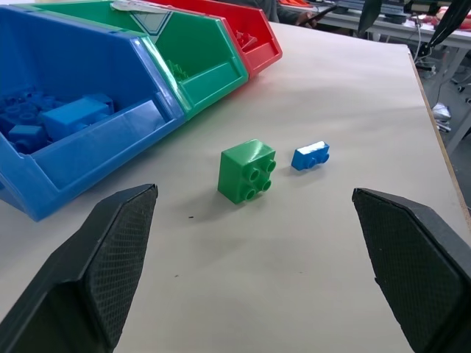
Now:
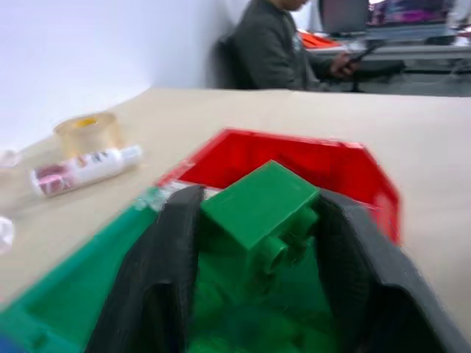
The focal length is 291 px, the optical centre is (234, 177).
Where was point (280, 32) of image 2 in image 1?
out of view
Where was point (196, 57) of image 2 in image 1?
out of view
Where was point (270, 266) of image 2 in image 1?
on the gripper
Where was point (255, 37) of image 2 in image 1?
out of view
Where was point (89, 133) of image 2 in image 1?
out of view
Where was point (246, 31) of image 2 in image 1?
out of view
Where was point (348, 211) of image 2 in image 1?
on the gripper
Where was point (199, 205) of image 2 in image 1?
on the gripper
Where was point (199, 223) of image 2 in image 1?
on the gripper
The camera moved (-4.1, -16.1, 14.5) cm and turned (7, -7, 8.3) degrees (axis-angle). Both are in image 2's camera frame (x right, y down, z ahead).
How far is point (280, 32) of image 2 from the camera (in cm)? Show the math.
Match in image 1: out of view, so can't triangulate
Depth by eye: about 101.6 cm
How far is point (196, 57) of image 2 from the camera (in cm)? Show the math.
Match in image 1: out of view, so can't triangulate
Depth by eye: about 92.7 cm
